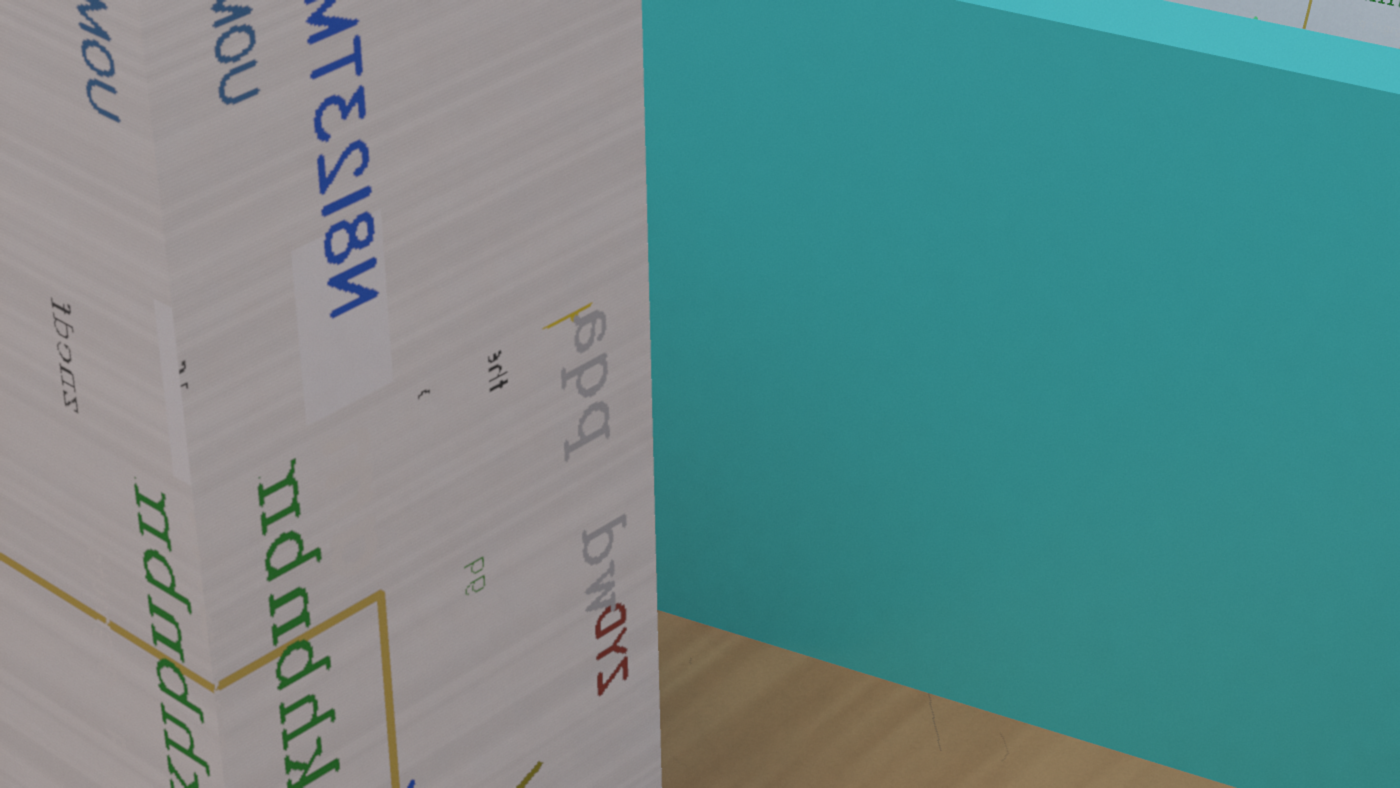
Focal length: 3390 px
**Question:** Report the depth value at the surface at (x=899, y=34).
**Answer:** It's 480 millimeters away.

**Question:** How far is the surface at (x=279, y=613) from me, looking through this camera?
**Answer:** Maybe 293 millimeters.

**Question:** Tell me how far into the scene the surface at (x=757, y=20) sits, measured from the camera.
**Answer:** Estimated at 491 millimeters.

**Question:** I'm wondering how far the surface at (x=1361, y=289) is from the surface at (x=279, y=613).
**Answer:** Just about 214 millimeters.

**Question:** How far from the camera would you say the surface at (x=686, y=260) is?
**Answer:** The camera is 519 millimeters from the surface at (x=686, y=260).

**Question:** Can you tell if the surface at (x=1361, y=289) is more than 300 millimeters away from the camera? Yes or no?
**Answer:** yes

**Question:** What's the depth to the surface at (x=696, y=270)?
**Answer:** 519 millimeters or so.

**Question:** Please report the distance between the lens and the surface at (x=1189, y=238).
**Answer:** Its depth is about 472 millimeters.

